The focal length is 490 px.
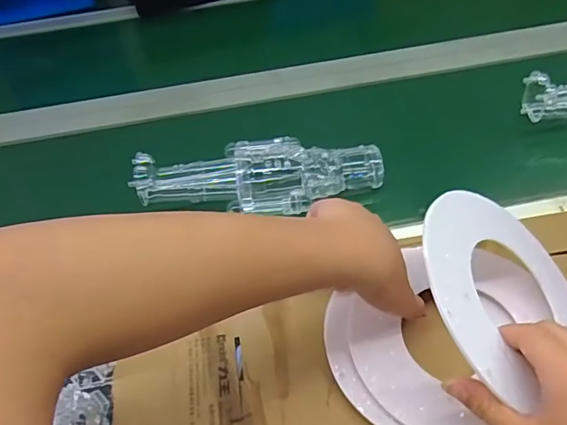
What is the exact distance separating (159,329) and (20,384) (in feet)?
0.207

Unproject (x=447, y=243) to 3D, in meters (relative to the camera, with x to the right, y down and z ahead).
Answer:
(0.126, 0.024, 0.377)

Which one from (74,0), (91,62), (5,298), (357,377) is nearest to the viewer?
(5,298)

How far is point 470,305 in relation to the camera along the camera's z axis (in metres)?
0.356

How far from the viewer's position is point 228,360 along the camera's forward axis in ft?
1.539

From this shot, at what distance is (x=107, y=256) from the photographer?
22.6 centimetres

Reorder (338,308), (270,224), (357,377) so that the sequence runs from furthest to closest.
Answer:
(338,308) → (357,377) → (270,224)

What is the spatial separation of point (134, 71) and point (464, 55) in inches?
31.05

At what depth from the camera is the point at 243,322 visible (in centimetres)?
49.3

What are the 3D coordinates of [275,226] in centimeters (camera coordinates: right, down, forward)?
(-0.5, 0.9, 29.8)

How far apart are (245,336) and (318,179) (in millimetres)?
210

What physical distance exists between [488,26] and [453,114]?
599 millimetres

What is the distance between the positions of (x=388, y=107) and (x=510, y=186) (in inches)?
9.55

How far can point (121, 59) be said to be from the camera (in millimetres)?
1199

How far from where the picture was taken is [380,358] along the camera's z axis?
0.428 metres

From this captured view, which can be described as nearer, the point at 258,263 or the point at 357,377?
the point at 258,263

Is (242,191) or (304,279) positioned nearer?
(304,279)

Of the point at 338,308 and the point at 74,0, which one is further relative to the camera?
the point at 74,0

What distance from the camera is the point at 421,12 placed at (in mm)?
1243

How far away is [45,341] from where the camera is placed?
19.2 cm

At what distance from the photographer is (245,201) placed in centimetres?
56.7

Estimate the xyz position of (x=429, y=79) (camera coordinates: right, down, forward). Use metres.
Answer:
(0.231, -0.211, 0.779)

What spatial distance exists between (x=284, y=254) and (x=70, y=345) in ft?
0.424
